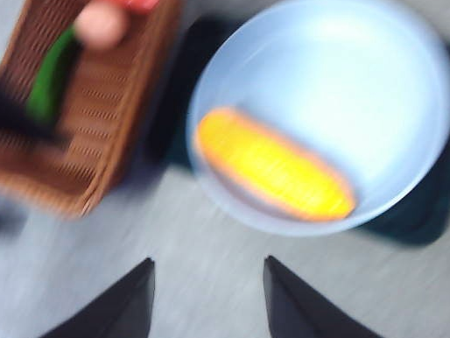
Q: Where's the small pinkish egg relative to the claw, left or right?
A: Left
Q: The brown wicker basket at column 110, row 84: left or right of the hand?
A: Left
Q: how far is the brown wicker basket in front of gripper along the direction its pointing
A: Approximately 327 mm
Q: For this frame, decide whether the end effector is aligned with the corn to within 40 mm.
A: No
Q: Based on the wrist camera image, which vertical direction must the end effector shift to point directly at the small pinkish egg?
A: Up
